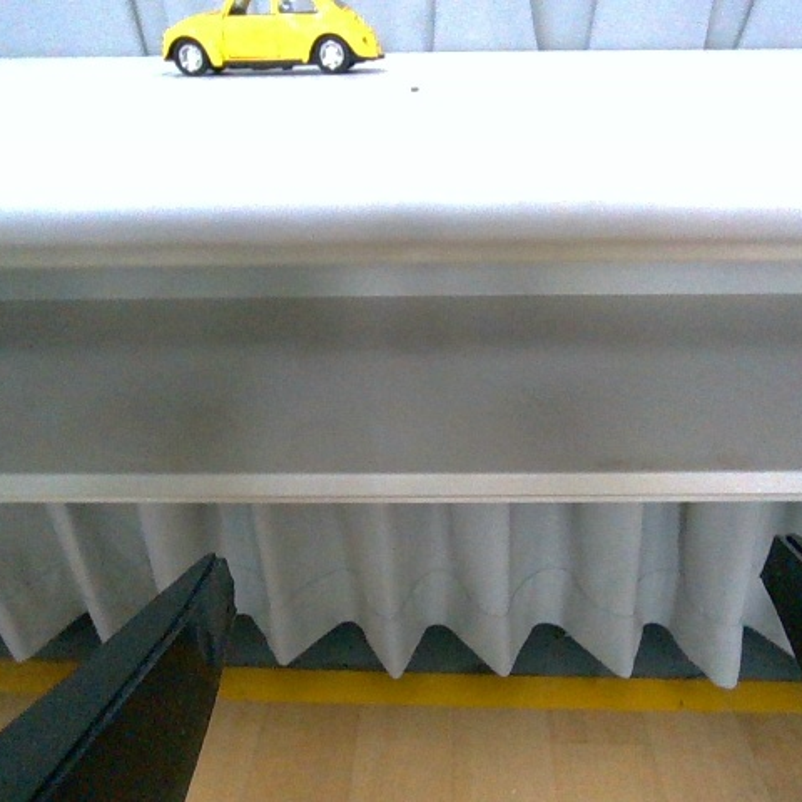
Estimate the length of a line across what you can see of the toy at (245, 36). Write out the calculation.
Actual span ≈ 14.6 cm
Edge pixels: (164, 38), (374, 35)
Span in pixels = √((374 - 164)² + (38 - 35)²) = 210 px
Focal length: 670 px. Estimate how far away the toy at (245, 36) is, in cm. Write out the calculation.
Depth = focal length × actual span / span in pixels = 670 × 14.6 / 210 = 46.6 cm
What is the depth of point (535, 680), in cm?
87.2
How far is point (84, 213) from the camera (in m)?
0.238
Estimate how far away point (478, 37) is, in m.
0.557
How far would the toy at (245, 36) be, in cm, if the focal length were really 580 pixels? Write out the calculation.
Depth = focal length × actual span / span in pixels = 580 × 14.6 / 210 = 40.3 cm
